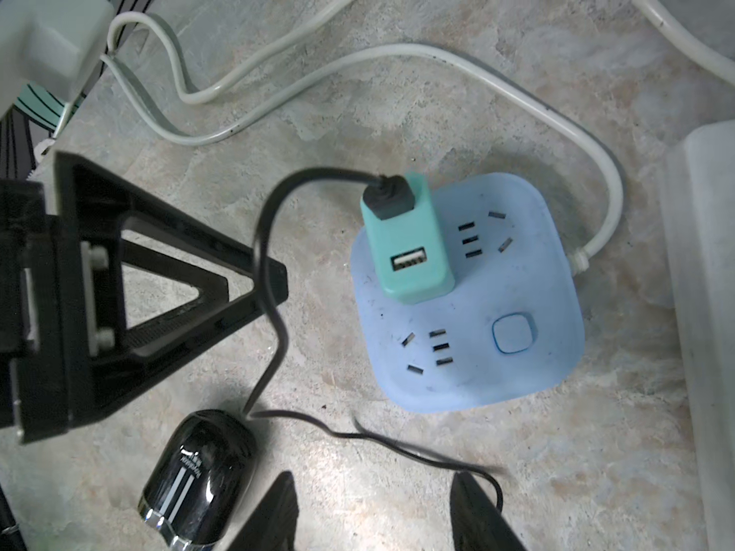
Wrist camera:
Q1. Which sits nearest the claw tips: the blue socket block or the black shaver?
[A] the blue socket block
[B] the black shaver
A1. A

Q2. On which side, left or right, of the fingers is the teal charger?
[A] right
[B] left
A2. A

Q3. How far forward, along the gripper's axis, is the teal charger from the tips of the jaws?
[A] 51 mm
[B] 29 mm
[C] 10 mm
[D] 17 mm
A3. A

